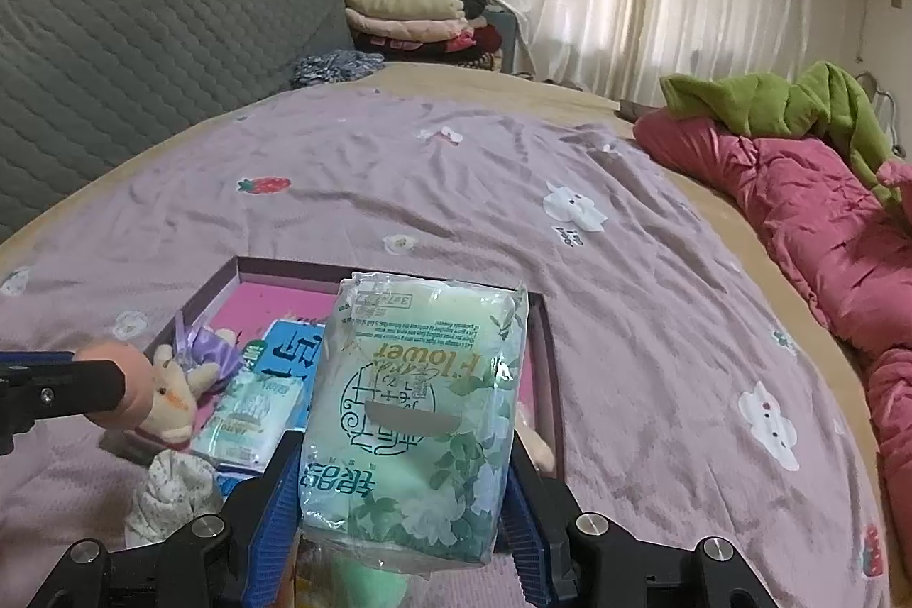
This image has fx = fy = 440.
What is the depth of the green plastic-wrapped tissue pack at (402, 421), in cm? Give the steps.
Real size: about 5.0 cm
Edges: (312, 410), (511, 436)
Size in the image = sqrt((511 - 312)^2 + (436 - 410)^2) = 201 px
Depth = focal length * real size / size in the image = 440 * 5.0 / 201 = 10.9 cm
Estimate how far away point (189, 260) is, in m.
0.438
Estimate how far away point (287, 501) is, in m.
0.095
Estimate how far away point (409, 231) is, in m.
0.493
